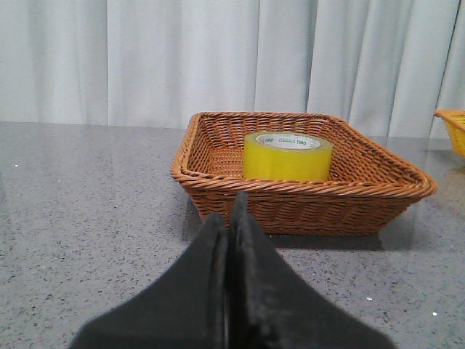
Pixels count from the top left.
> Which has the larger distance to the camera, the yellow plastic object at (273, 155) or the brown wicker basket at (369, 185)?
The yellow plastic object.
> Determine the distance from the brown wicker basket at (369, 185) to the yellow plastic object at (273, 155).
12.8 centimetres.
